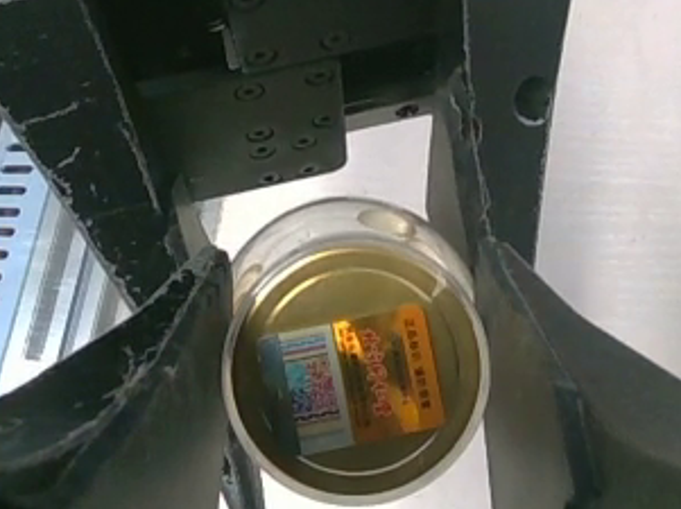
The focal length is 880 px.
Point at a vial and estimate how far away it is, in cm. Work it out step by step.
Pixel: (356, 356)
Edges: (356, 200), (356, 503)
Apparent span = 503 - 200 = 303 px
Physical span: about 4.6 cm
Depth = focal length * physical span / apparent span = 880 * 4.6 / 303 = 13.4 cm
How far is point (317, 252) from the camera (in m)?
0.130
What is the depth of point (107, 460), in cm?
7.0
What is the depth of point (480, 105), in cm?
15.8
